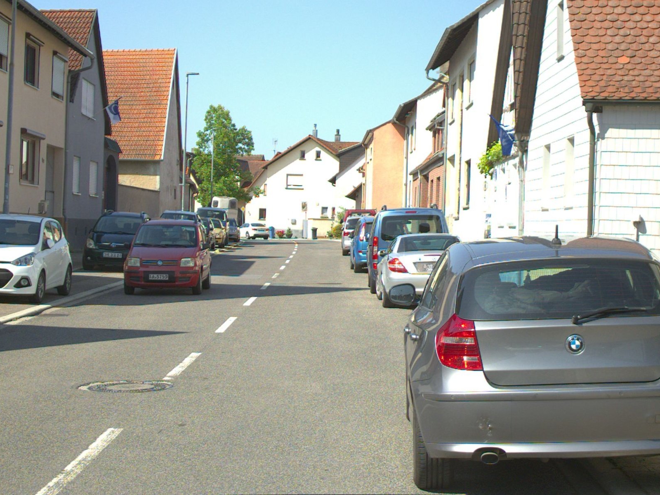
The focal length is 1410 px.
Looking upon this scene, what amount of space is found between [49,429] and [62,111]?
35.3 m

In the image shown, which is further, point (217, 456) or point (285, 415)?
point (285, 415)

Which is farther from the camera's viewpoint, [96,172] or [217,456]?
[96,172]

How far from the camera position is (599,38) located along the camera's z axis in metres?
21.7

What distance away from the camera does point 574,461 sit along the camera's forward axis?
289 inches

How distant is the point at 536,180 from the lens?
95.4 feet

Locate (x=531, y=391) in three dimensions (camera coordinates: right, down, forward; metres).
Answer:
(1.06, 0.75, 7.43)

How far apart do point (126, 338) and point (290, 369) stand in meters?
4.25

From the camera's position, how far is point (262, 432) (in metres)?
10.3

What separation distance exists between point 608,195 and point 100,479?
13806 millimetres

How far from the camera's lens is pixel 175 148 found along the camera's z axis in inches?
3035

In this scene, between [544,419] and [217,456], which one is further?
[217,456]

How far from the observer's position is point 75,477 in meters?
8.55

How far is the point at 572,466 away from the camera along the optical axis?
7.33m

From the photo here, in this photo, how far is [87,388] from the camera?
505 inches

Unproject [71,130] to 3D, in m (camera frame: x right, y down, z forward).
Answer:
(-8.48, -3.83, 46.41)

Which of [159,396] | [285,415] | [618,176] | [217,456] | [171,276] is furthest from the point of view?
[171,276]

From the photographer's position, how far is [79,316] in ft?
72.5

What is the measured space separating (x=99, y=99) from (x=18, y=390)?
4033 centimetres

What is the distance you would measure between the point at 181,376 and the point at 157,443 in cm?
399

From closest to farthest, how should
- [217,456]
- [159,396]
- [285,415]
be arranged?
1. [217,456]
2. [285,415]
3. [159,396]

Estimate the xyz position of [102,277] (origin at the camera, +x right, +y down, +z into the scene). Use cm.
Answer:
(-532, 70, 3311)

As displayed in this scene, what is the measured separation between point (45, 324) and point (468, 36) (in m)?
23.5
